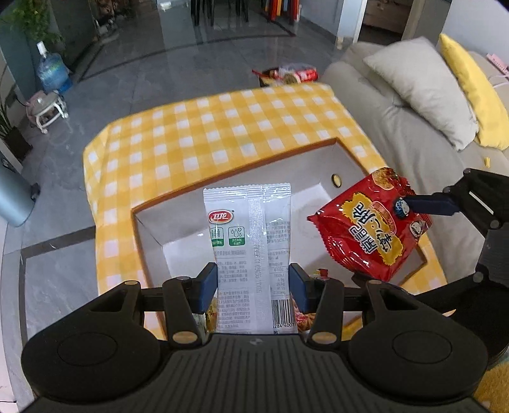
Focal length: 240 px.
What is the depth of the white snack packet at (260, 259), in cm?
15.5
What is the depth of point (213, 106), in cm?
50.5
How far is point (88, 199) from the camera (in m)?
0.507
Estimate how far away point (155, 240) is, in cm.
32.2
